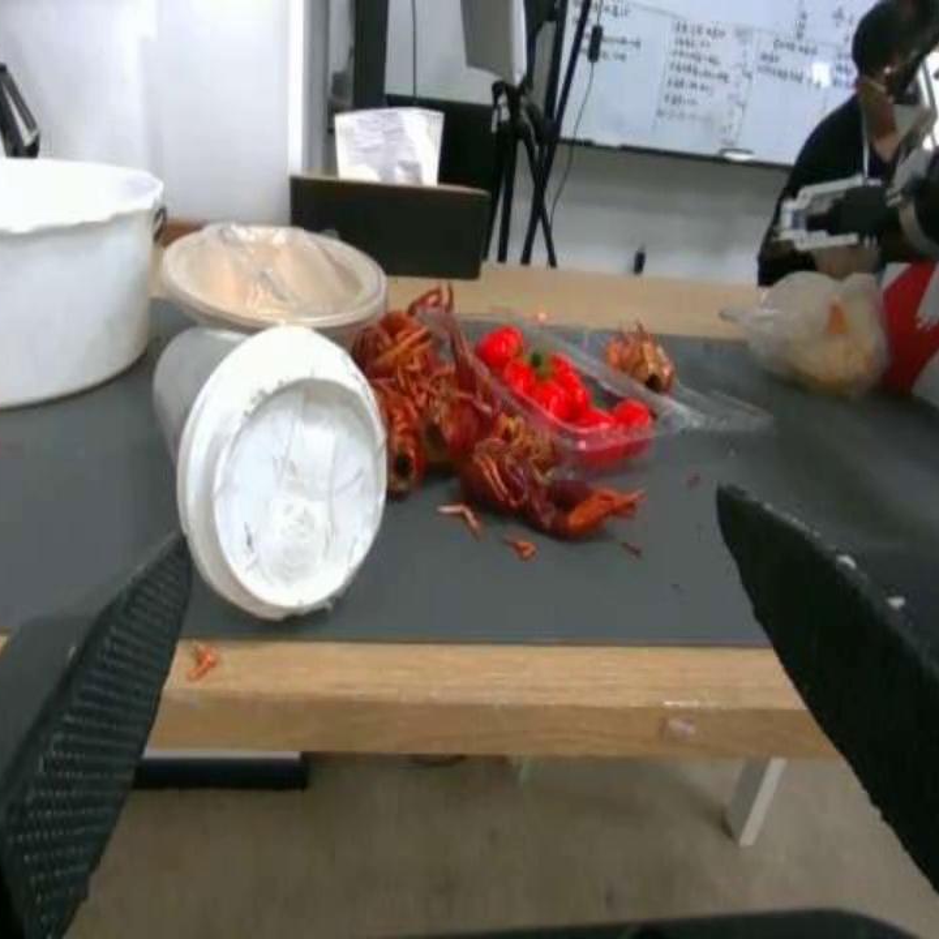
**From where this photo was taken, how far away is the white lid at (282, 441)? Reply in plain English.**
It's 27.7 cm away.

**Looking at the white lid at (282, 441), how wide is it? Reply in plain English.**
8.7 cm or so.

